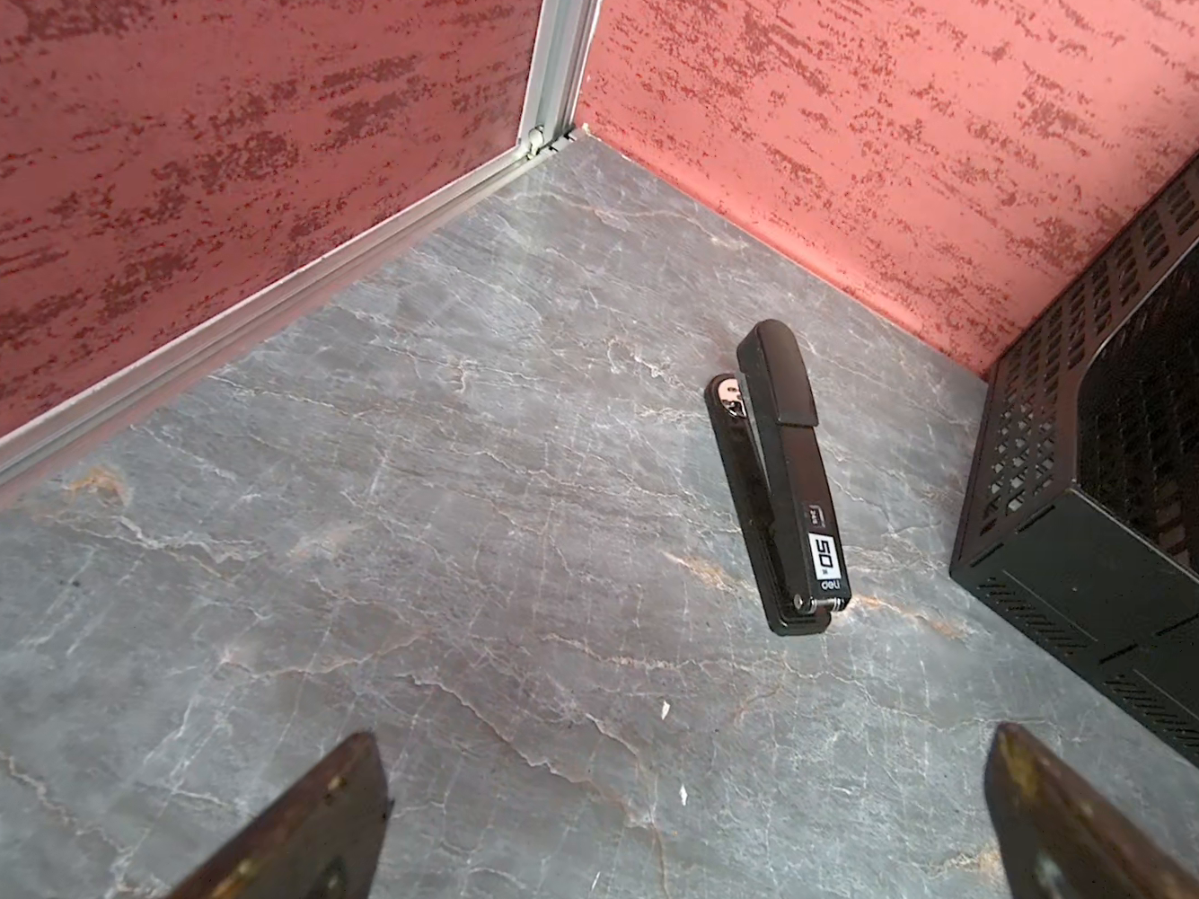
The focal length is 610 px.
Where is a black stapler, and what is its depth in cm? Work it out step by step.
Location: (759, 402)
Opposite edges: (743, 340), (822, 631)
Size in pixels = √((822 − 743)² + (631 − 340)²) = 302 px
Real size ≈ 14.5 cm
Depth = focal length × real size ÷ size in pixels = 610 × 14.5 ÷ 302 = 29.3 cm
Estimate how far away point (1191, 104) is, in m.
0.395
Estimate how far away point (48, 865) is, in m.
0.160
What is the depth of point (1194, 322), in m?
0.444
